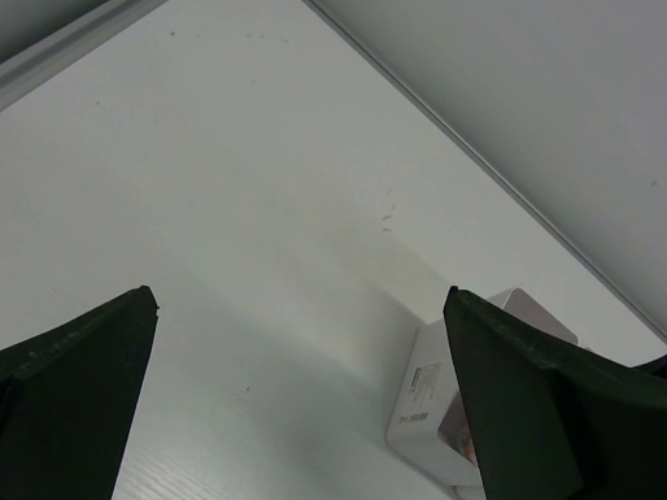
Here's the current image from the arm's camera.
Query: Camera distance of the tray located at 427,401?
Result: 469 mm
Query: Please tell me whether the point at 160,88 or the point at 642,265 is farther from the camera.
Result: The point at 642,265
Query: Who is nearer to the camera, the point at 118,0 or the point at 82,426?
Result: The point at 82,426
